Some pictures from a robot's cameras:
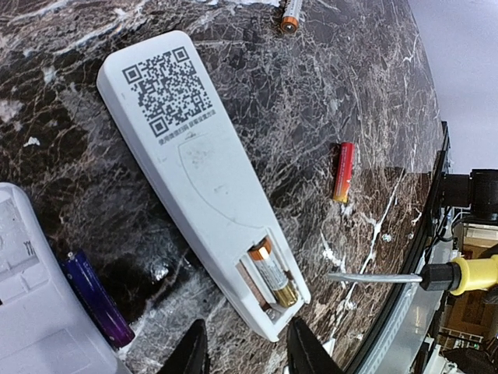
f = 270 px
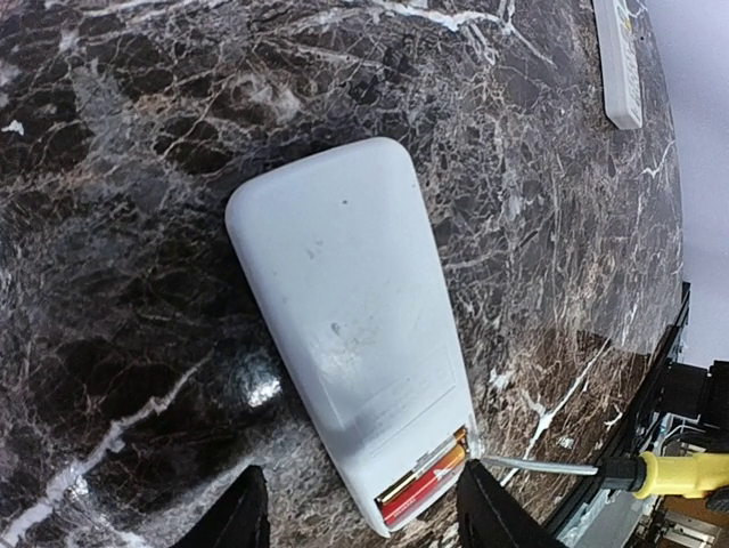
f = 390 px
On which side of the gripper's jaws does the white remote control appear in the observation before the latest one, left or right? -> left
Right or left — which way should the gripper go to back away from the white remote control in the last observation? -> left
